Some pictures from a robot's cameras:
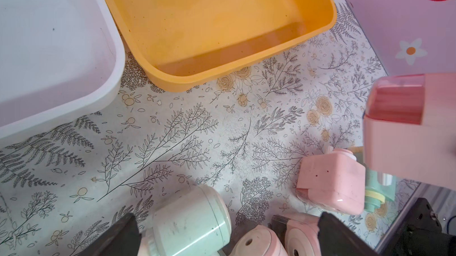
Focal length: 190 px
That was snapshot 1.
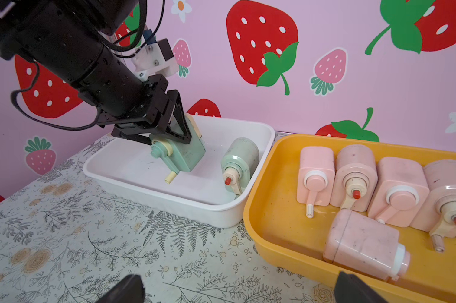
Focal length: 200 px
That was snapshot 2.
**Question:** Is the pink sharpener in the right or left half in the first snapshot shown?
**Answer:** right

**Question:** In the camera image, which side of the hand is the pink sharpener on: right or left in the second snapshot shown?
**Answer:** right

